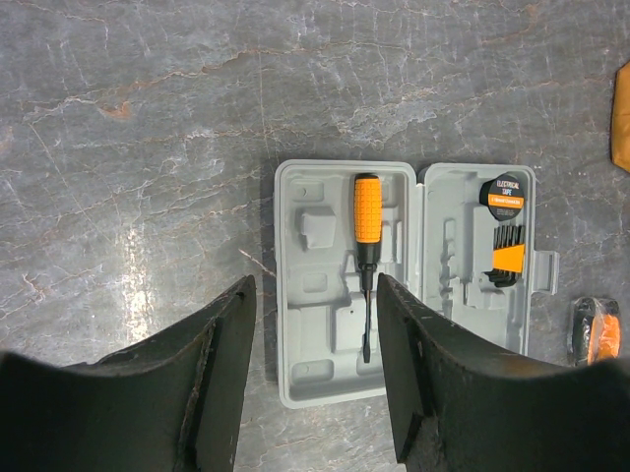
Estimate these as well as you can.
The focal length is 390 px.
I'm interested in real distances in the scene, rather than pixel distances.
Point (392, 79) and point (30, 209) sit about 30.1 centimetres from each other.
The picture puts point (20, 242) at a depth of 26.8 centimetres.
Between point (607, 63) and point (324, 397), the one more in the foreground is point (324, 397).
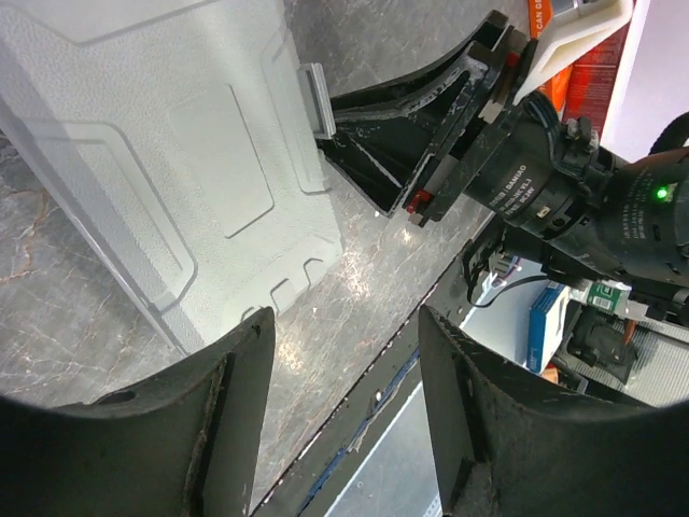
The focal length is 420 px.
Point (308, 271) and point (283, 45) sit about 12.1 centimetres from each other.
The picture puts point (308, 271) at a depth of 25.2 centimetres.
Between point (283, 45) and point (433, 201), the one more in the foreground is point (283, 45).
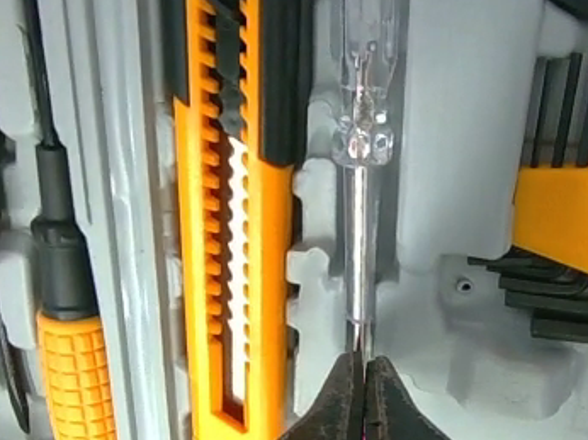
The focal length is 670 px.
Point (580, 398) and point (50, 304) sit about 13.2 centimetres from each other.
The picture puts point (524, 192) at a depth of 13.2 centimetres.
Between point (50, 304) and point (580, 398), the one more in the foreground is point (580, 398).
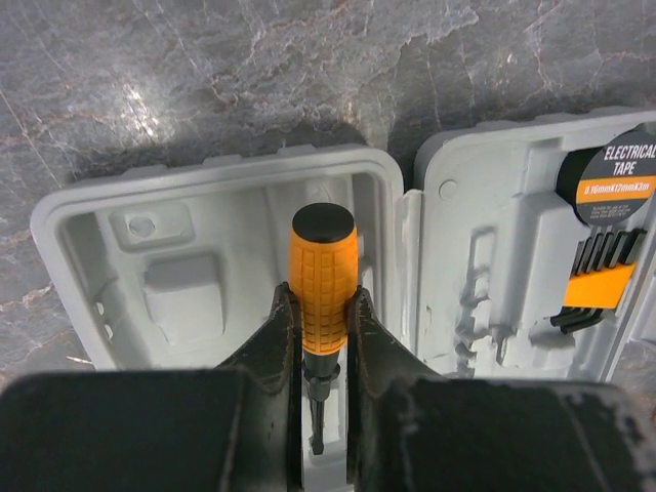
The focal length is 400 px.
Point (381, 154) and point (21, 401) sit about 11.9 centimetres from each other.
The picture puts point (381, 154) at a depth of 13.5 centimetres.
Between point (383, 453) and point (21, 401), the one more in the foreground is point (21, 401).
